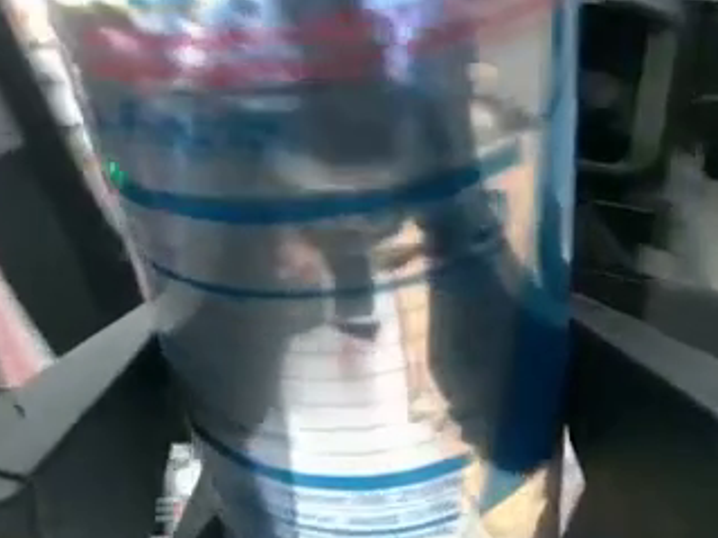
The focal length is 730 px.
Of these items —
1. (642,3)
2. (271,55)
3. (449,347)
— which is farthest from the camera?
(642,3)

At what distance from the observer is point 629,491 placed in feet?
0.297

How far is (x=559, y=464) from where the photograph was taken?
0.106 meters

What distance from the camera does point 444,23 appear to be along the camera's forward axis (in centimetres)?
6.4

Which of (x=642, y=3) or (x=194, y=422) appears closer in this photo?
(x=194, y=422)

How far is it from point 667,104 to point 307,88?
120 mm

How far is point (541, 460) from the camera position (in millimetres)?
100

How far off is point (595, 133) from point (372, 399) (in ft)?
0.360

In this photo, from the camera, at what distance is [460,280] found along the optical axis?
78 mm

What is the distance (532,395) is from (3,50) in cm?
53.5

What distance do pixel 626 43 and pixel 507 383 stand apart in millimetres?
97

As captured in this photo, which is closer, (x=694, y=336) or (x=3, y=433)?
(x=3, y=433)

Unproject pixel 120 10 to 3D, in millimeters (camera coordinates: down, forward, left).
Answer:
(-23, 62, 21)

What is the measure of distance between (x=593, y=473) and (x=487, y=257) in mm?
37

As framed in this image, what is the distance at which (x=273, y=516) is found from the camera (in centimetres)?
9.3

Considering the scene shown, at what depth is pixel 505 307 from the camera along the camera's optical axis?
0.083m

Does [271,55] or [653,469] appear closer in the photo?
[271,55]

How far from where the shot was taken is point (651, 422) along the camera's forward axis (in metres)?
0.085

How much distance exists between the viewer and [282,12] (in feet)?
0.198

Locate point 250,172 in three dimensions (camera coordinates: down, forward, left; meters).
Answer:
(-0.009, 0.069, 0.010)

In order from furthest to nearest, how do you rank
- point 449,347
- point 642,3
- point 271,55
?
point 642,3
point 449,347
point 271,55

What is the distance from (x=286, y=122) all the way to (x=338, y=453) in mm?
40

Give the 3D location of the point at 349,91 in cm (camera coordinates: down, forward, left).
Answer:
(-1.6, 6.5, 0.1)
